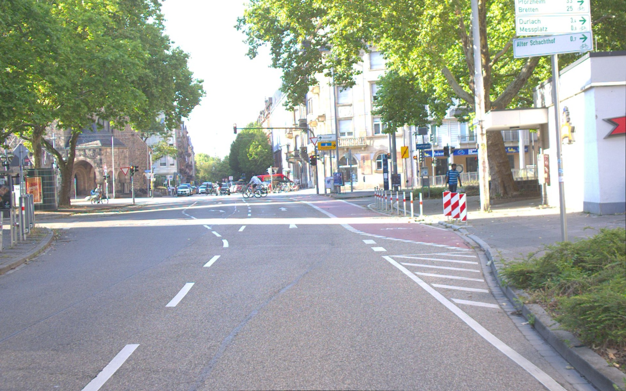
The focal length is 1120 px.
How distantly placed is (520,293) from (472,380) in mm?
5291

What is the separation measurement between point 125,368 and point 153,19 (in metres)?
70.7

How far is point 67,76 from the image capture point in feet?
201

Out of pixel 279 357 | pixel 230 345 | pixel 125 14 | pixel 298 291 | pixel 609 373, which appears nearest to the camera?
pixel 609 373

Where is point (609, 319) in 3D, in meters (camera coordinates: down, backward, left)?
(1.01, -8.85, -2.36)

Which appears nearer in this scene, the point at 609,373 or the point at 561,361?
the point at 609,373

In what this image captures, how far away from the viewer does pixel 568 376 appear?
8656 mm

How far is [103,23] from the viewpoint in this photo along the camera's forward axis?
214ft

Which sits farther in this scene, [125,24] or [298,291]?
[125,24]

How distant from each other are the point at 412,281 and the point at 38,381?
8656 mm

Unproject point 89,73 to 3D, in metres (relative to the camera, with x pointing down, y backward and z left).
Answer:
(-6.75, -64.42, 12.75)

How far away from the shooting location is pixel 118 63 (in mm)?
63218

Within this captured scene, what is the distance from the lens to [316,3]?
143 ft

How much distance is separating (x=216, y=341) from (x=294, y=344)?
82 centimetres

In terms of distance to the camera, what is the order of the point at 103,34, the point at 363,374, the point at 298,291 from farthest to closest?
the point at 103,34 → the point at 298,291 → the point at 363,374

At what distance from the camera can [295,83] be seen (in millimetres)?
52248

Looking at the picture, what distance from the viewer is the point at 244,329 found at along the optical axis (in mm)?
11312

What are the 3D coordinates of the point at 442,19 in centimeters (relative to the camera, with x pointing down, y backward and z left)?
(-573, -3749, -443)

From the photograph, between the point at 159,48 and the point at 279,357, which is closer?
the point at 279,357

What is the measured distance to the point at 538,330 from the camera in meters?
11.1

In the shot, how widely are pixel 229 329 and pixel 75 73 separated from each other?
53.9 metres

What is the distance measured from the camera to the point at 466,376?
8.67 metres

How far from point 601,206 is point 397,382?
24.9 m
